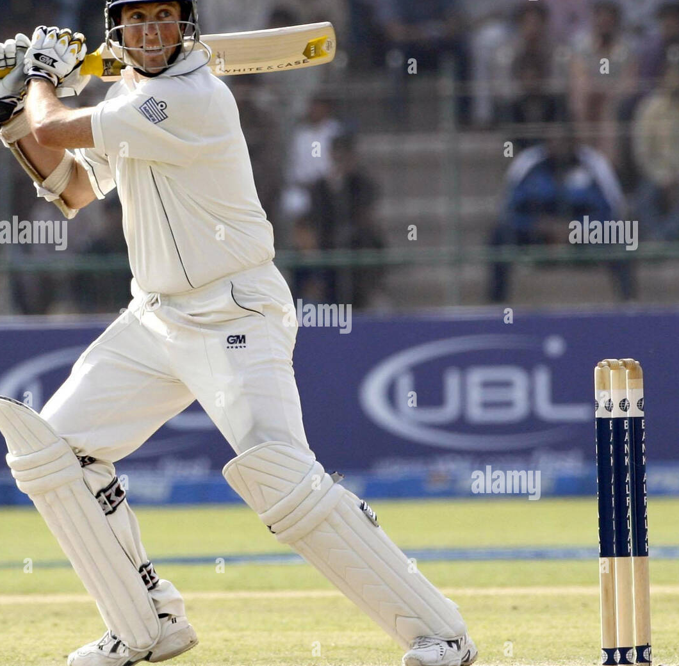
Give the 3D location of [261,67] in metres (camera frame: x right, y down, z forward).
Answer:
(-0.28, -0.96, 5.65)

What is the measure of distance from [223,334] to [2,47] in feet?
3.99

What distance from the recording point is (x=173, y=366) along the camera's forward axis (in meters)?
4.90

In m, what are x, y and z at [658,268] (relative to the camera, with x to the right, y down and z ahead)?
(2.38, -0.49, 11.65)

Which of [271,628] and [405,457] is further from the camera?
[405,457]

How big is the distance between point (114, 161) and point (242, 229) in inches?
18.9

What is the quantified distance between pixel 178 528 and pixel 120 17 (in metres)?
5.78

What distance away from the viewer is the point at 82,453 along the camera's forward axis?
16.0ft

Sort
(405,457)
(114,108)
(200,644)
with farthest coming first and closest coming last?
1. (405,457)
2. (200,644)
3. (114,108)

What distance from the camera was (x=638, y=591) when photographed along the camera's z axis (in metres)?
4.69

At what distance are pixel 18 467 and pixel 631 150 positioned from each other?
794 cm

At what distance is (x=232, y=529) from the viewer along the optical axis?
33.3 feet

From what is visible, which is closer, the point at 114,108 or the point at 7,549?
the point at 114,108

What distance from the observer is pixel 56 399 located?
4955mm

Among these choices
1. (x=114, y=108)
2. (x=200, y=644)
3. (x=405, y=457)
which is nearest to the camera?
(x=114, y=108)

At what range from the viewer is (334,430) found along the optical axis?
11487 millimetres

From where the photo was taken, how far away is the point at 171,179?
4837mm

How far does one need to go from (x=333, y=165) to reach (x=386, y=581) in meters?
7.45

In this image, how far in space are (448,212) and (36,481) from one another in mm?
7487

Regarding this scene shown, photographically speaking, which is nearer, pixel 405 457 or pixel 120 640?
pixel 120 640

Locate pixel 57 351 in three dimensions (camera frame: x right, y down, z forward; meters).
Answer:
(-2.08, 0.13, 11.44)

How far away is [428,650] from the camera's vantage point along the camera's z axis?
15.5 ft

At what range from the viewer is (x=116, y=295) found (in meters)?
11.8
